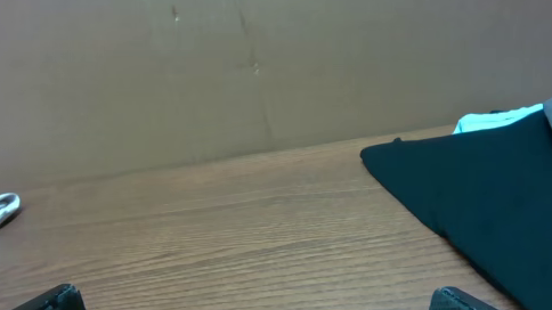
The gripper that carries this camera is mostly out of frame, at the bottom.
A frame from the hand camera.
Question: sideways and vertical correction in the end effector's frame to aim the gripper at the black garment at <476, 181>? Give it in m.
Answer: right 0.241 meters, then down 0.108 meters

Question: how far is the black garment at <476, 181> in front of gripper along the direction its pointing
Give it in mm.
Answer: 294 millimeters

